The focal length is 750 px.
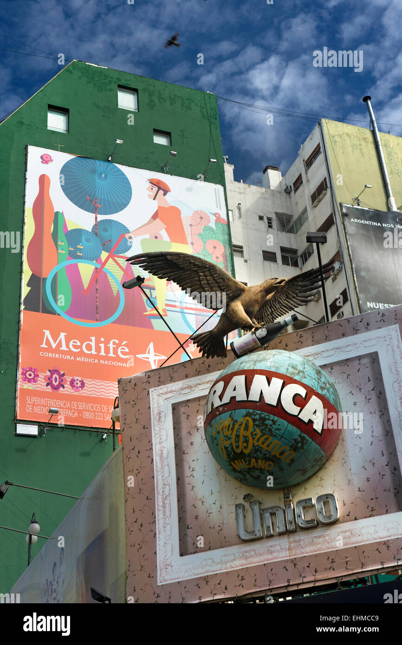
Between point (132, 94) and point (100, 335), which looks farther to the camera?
point (132, 94)

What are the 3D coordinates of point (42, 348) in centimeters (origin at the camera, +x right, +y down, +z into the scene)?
(-654, 108, 3067)

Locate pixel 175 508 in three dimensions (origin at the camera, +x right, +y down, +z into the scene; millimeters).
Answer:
(-542, 3919, 15680)

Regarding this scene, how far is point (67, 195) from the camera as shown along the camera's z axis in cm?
3459

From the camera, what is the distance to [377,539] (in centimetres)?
1360

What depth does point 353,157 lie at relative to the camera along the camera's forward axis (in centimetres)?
4306

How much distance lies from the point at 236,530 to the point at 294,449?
225cm

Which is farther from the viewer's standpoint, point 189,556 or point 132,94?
point 132,94

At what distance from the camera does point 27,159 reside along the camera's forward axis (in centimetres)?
3475

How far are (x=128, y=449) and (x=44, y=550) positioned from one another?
8.04 m

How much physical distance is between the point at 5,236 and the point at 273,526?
22.1 m

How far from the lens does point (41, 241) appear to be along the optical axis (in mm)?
32969

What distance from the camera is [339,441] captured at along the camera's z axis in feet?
48.1

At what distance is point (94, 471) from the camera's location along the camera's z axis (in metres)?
29.7

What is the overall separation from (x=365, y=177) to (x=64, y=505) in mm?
25185

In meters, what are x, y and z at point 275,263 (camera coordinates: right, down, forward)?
(4.25, -3.40, 42.81)

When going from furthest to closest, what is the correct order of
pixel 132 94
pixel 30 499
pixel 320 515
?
pixel 132 94
pixel 30 499
pixel 320 515

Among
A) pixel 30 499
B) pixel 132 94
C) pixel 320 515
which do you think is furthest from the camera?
pixel 132 94

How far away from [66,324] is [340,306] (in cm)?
1502

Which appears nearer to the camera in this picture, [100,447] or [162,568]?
[162,568]

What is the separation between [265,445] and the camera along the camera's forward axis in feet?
45.9

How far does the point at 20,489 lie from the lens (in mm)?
28672

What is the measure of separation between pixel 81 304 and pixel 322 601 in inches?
825
